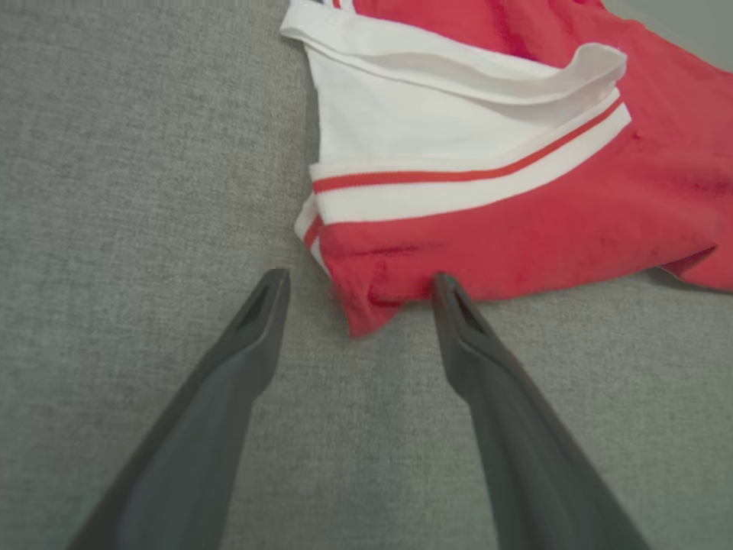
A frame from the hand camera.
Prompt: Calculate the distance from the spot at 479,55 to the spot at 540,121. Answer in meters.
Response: I'd say 0.04 m.

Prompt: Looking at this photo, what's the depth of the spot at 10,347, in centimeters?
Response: Looks like 9 cm.

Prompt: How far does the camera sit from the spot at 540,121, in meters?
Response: About 0.16 m from the camera.

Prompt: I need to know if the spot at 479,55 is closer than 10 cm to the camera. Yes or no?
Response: No.

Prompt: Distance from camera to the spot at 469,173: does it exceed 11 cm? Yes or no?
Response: Yes.

